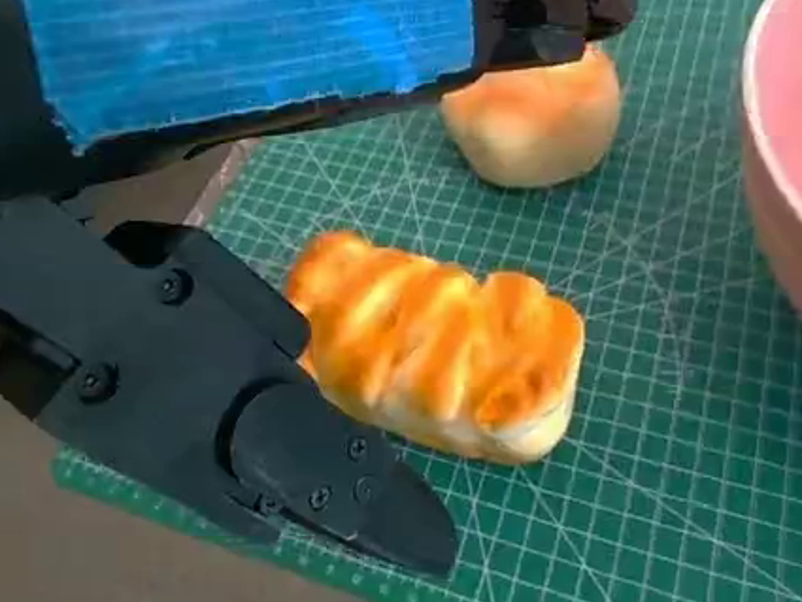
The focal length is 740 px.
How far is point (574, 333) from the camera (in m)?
0.24
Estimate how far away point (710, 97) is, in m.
0.35
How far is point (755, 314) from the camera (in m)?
0.28
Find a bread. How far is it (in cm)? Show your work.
Location: (446, 359)
Opposite edges: (407, 436), (449, 265)
Apparent size = √((449 − 407)² + (436 − 265)²) = 176 px
Physical size ≈ 5.9 cm
Depth = focal length × physical size / apparent size = 740 × 5.9 / 176 = 24.8 cm
